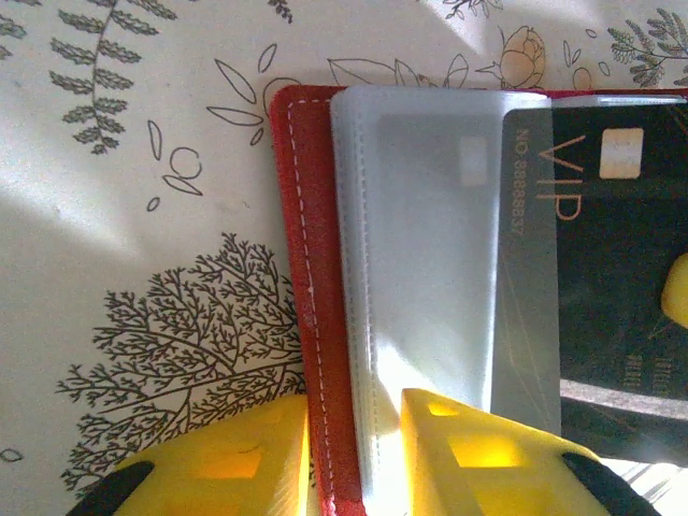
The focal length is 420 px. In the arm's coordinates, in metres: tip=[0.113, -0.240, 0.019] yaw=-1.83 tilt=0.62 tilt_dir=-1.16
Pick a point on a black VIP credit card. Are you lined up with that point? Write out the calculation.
Black VIP credit card: pixel (618, 258)
Spot straight below the gripper: (355, 411)
Error right in the picture ≈ 0.058 m
Error up in the picture ≈ 0.033 m
Picture right, in the arm's axes = (cos(yaw), sin(yaw)) = (cos(-1.83), sin(-1.83)) = (-0.256, -0.967)
Picture up, in the arm's axes = (-sin(yaw), cos(yaw)) = (0.967, -0.256)
Move = error right × picture right + error up × picture up = 0.058 × (-0.256, -0.967) + 0.033 × (0.967, -0.256) = (0.017, -0.065) m
New position = tip + move = (0.113, -0.240) + (0.017, -0.065) = (0.130, -0.305) m
Length of the move = √(0.017² + (-0.065)²) = 0.067 m
Lined up (within 0.02 m)? 0.067 ≥ 0.02, so no
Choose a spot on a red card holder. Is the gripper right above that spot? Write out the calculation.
Red card holder: pixel (296, 248)
Spot straight below the gripper: (355, 411)
Error right in the picture ≈ -0.013 m
Error up in the picture ≈ 0.038 m
Picture right, in the arm's axes = (cos(yaw), sin(yaw)) = (cos(-1.83), sin(-1.83)) = (-0.256, -0.967)
Picture up, in the arm's axes = (-sin(yaw), cos(yaw)) = (0.967, -0.256)
Move = error right × picture right + error up × picture up = -0.013 × (-0.256, -0.967) + 0.038 × (0.967, -0.256) = (0.040, 0.003) m
New position = tip + move = (0.113, -0.240) + (0.040, 0.003) = (0.153, -0.237) m
Length of the move = √(0.040² + 0.003²) = 0.040 m
Lined up (within 0.02 m)? 0.040 ≥ 0.02, so no
